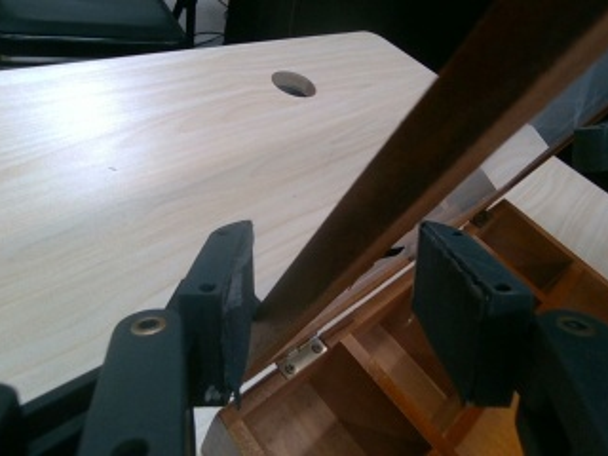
Identify the one closer to the camera: pixel (18, 371) or pixel (105, 164). Format: JSON -> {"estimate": "pixel (18, 371)"}
Between pixel (529, 369) and pixel (103, 327), which is at greater depth? Format: JSON -> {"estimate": "pixel (103, 327)"}
Work out how far pixel (120, 135) is from pixel (181, 202). I need it in metres. Round it. Format: JSON -> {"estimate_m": 0.08}
Pixel (120, 135) nearer to the lens than pixel (303, 149)? Format: JSON -> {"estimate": true}
Compute the depth of pixel (181, 202) in camera coordinates. I need it in metres. Round it. Format: JSON -> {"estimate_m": 0.28}
